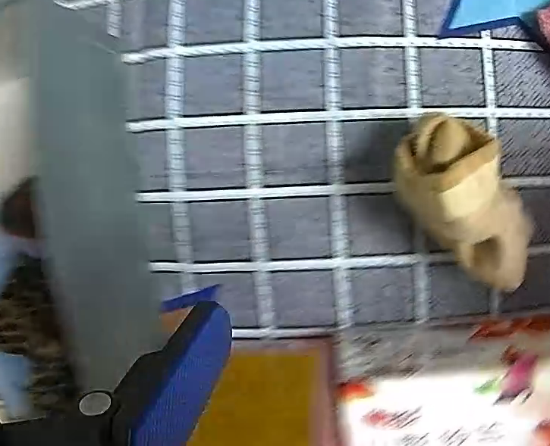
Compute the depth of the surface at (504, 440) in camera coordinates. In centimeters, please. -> Approx. 18.2 cm
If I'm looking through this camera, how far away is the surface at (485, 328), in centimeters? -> Approx. 22.7 cm
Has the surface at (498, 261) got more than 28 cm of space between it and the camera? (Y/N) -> N
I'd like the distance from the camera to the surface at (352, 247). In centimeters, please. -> Approx. 24.4 cm
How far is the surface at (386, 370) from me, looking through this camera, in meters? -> Approx. 0.198 m
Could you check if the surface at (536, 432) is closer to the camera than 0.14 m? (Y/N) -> N
